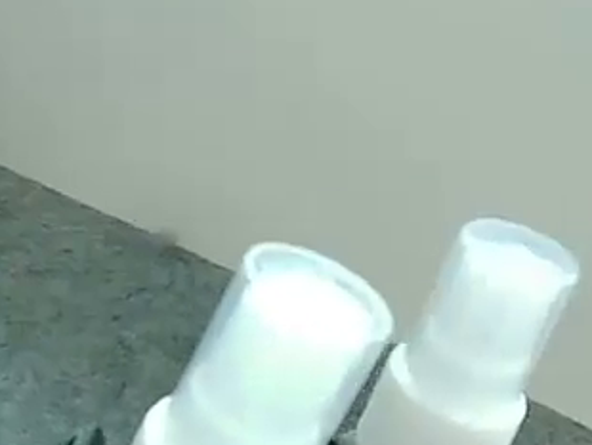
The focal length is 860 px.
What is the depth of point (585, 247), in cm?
30.0
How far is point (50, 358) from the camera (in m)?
0.302
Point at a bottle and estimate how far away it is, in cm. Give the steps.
Pixel: (445, 407)
Edges: (385, 368), (527, 407)
Apparent span = sqrt((527 - 385)**2 + (407 - 368)**2) = 147 px
Physical span ~ 2.2 cm
Distance from the camera = focal length * physical span / apparent span = 860 * 2.2 / 147 = 12.9 cm
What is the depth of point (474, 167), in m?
0.308
